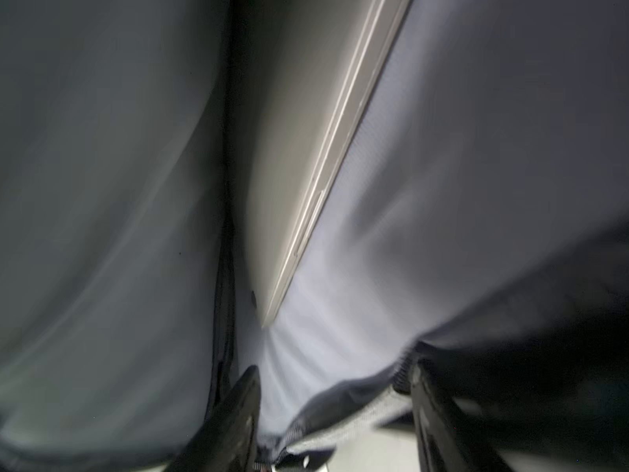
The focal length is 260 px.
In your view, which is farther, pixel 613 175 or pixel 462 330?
pixel 462 330

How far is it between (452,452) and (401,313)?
0.047m

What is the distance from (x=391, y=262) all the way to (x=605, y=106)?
67 millimetres

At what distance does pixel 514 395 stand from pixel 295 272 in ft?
0.346

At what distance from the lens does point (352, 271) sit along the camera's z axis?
0.378ft

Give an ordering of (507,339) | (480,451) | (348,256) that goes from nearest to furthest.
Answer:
(480,451) → (507,339) → (348,256)

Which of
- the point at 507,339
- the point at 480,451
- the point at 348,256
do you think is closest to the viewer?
the point at 480,451

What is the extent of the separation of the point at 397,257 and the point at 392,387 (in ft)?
0.162

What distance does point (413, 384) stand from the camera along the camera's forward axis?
0.085 metres

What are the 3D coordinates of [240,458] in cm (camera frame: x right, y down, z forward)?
(-2.2, 6.2, 8.1)

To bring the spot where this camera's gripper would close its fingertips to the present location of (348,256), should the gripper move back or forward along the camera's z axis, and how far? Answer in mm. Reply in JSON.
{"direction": "forward", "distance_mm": 20}

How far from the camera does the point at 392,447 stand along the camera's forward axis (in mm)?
129

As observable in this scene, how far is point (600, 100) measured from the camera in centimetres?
5.3

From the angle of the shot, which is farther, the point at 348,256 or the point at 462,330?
the point at 348,256

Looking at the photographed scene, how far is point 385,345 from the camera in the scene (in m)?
0.112

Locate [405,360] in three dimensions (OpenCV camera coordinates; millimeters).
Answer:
(37, 46, 105)

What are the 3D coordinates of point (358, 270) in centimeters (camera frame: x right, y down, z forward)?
(1.9, 1.3, 11.2)

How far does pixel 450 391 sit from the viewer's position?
3.67 inches

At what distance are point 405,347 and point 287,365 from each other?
0.332 ft

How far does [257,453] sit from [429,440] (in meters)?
0.195

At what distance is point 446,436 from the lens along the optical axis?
6.1cm

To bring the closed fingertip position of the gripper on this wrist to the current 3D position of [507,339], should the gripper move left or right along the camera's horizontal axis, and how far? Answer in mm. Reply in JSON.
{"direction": "right", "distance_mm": 52}

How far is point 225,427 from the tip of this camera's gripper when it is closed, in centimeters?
3.8

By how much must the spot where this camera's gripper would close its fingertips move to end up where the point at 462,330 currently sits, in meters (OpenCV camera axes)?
(0.043, -0.019, -0.010)

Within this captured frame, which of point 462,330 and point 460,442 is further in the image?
point 462,330

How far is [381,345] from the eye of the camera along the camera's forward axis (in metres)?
0.113

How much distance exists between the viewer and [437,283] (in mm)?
88
